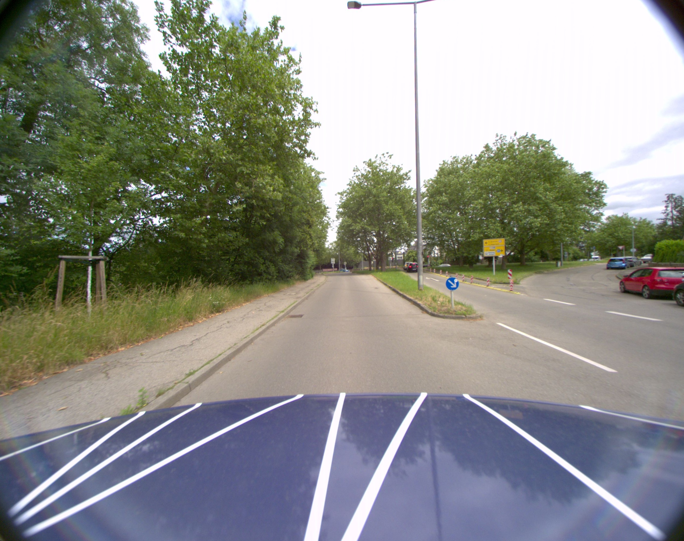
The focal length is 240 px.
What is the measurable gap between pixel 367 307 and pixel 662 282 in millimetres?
13059

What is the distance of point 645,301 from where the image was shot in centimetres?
1109

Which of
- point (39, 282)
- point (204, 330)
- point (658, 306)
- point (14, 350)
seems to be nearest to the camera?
point (14, 350)

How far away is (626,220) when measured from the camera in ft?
213

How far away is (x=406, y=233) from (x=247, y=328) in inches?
1616

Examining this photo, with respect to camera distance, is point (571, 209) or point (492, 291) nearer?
point (492, 291)

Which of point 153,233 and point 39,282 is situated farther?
point 153,233

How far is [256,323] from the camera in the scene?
6.81m

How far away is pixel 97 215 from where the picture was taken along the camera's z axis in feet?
19.4

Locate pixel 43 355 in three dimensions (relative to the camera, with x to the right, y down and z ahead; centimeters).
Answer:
(-431, 117, 345)

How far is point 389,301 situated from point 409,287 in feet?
11.2

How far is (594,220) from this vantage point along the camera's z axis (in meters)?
39.5

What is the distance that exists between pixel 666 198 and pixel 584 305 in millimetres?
34275

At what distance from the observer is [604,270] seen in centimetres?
3166

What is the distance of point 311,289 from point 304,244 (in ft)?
16.7

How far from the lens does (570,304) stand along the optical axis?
1052cm

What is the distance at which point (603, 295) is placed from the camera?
43.8ft

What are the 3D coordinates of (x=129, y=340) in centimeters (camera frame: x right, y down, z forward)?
(-415, 131, 467)

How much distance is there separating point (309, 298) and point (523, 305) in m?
9.74

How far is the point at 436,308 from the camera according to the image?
765 centimetres

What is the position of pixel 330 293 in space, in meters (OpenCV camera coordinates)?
(-0.80, 1.22, 14.84)

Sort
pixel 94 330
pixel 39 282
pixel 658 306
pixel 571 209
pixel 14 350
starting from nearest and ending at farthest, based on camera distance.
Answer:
1. pixel 14 350
2. pixel 94 330
3. pixel 39 282
4. pixel 658 306
5. pixel 571 209

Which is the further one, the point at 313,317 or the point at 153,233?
the point at 153,233
